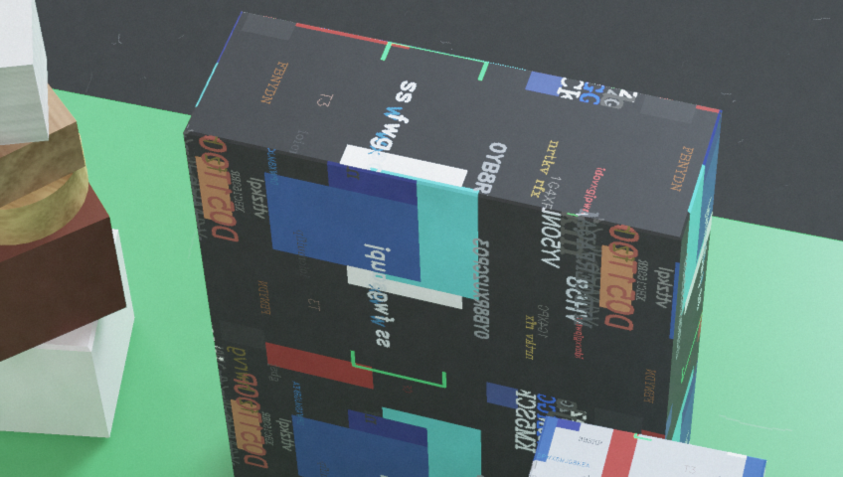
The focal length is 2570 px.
### Report the depth value at the spot at column 253, row 195.
33.5 inches, roughly.

### Measure the straight-line distance from the spot at column 253, row 195 to the spot at column 423, row 429.
The distance is about 5.0 inches.

### What's the as-the-crow-flies distance from the spot at column 39, row 124 to the spot at column 47, row 381?
That's roughly 5.3 inches.

### how far the spot at column 103, row 292 from the spot at column 326, row 337
Approximately 4.6 inches.

